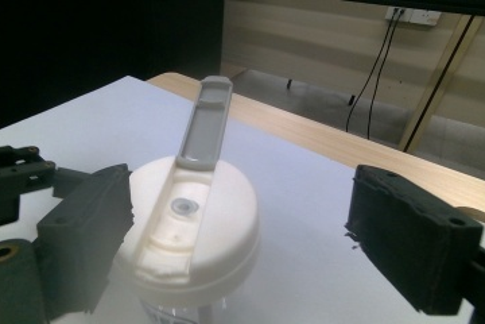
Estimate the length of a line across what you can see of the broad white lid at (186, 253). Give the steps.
Physical size: about 7.3 cm
Opposite edges: (182, 306), (193, 170)
Apparent size = sqrt((193 - 182)^2 + (306 - 170)^2) = 136 px
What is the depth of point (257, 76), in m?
2.115
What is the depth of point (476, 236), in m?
0.061
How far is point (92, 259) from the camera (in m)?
0.069
